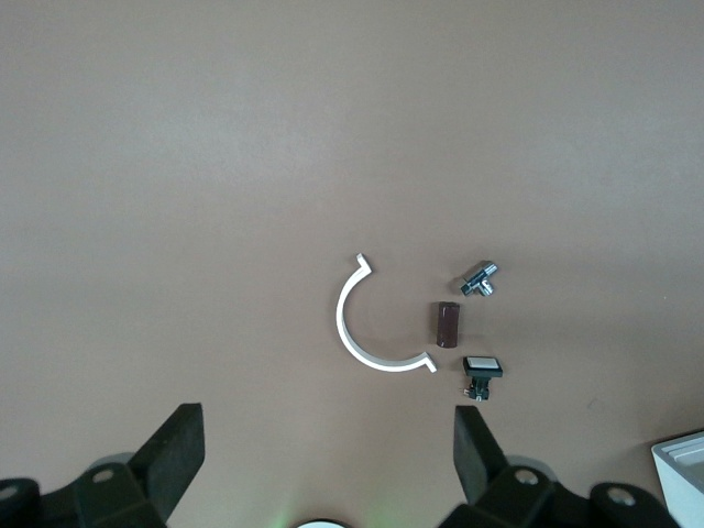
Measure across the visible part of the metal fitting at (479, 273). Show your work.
Physical span ~ 4.3 cm
Endpoints: (476, 291), (482, 261)
Span in the image = sqrt((482 - 476)**2 + (291 - 261)**2) = 31 px
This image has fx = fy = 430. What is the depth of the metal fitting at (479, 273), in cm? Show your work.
Depth = focal length * physical span / span in the image = 430 * 4.3 / 31 = 59.6 cm
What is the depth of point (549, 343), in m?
0.62
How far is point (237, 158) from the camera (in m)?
0.60
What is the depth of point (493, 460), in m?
0.12
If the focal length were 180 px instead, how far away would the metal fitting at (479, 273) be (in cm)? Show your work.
Depth = focal length * physical span / span in the image = 180 * 4.3 / 31 = 25.0 cm
